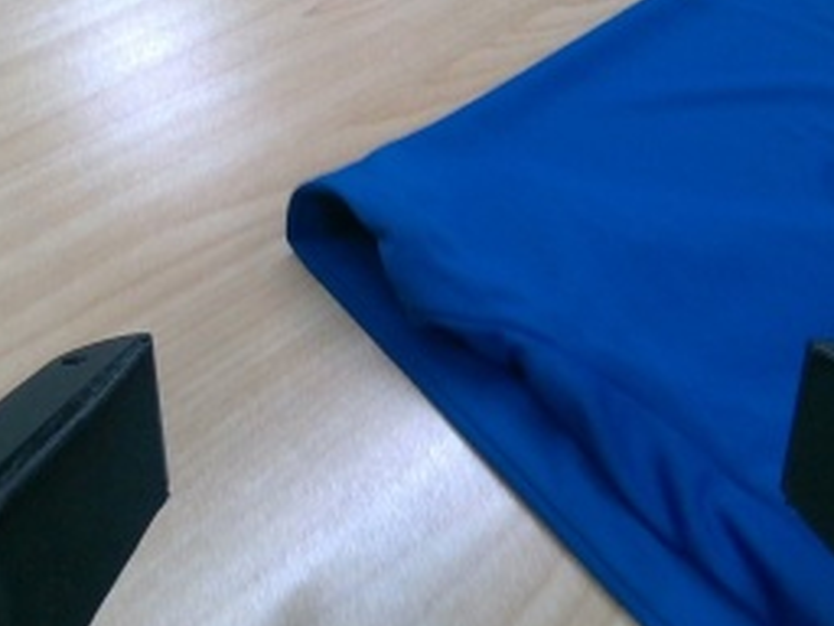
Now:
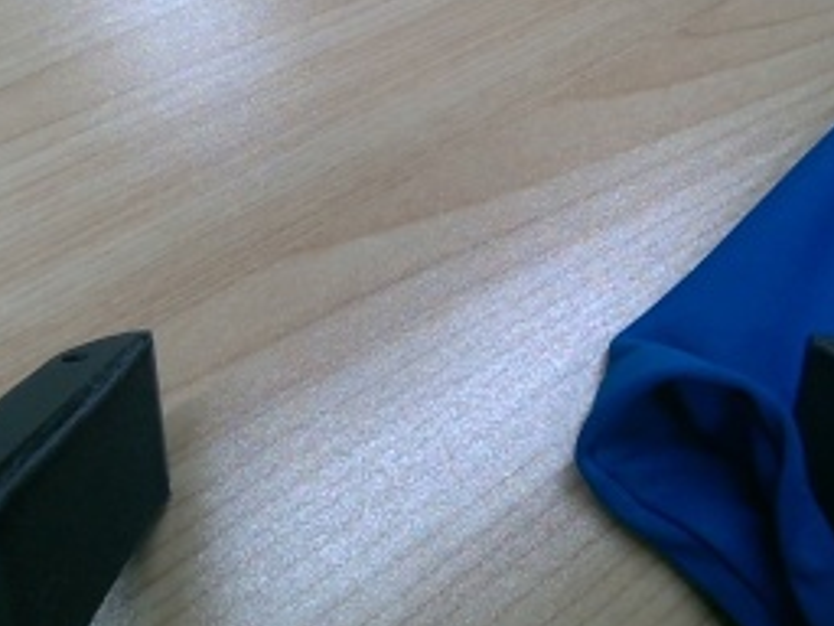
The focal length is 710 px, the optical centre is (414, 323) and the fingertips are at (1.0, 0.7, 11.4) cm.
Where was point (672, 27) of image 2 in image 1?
[419, 78]
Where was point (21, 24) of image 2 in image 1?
[35, 90]
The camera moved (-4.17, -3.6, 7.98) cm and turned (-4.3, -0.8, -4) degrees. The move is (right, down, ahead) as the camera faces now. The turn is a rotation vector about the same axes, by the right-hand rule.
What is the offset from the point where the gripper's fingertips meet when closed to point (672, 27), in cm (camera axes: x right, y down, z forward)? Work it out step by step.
Same point in image 1: (419, 78)
Lens distortion: small
Corrected for the turn = (419, 78) rotated by (4.3, 0.8, 4) degrees = (449, 18)
Shift in x = 449 - 672 = -223 px
Pixels from centre = 449 - 414 = 35 px
Depth = (focal length · move right - pixels from centre · move ahead) / shift = (710 · (-4.17) - 35 · 7.98) / (-223) = (-2960.7 - 279.3) / (-223) = -3240 / (-223) = 14.5 cm
Right of the camera = (x - centre x) · depth / focal length = (672 - 414) · 14.5 / 710 = 5.3 cm
Down from the camera = (y - centre y) · depth / focal length = (27 - 323) · 14.5 / 710 = -6.0 cm
From the fingertips = (right, down, depth) - fingertips = (5.3, -6.0, 14.5) - (1.0, 0.7, 11.4) = (4.3, -6.7, 3.1) cm
Would the fingertips close on that exact spot? no
